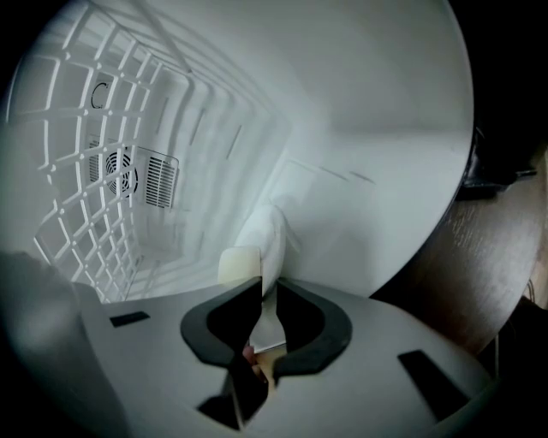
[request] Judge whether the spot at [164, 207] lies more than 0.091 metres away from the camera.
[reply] yes
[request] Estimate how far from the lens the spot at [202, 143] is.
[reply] 0.164 metres
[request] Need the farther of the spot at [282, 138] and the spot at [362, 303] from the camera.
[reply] the spot at [282, 138]
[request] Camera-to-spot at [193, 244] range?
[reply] 0.255 metres
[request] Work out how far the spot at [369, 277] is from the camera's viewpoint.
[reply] 0.057 metres
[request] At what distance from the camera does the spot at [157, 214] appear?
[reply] 0.199 metres
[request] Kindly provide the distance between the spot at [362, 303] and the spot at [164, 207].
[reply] 0.296 metres
